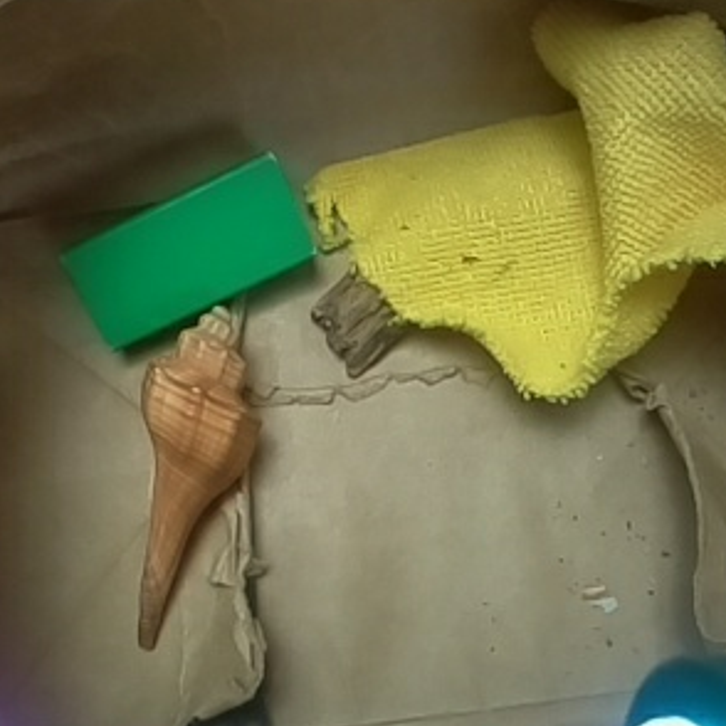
What is the real-world size of the green block at its longest? Answer in cm. A rough figure will do. Answer in JSON.
Answer:
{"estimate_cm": 6}
For a two-finger grasp, how wide is the green block? Answer in cm. A rough figure will do. Answer in JSON.
Answer:
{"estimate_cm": 3}
Say the depth of the green block. Answer in cm. A rough figure will do. Answer in JSON.
Answer:
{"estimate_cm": 21}
Using depth, how far is the green block at column 188, row 248 from the shell at column 198, row 465? Answer in cm. A rough figure will do. Answer in JSON.
Answer:
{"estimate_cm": 6}
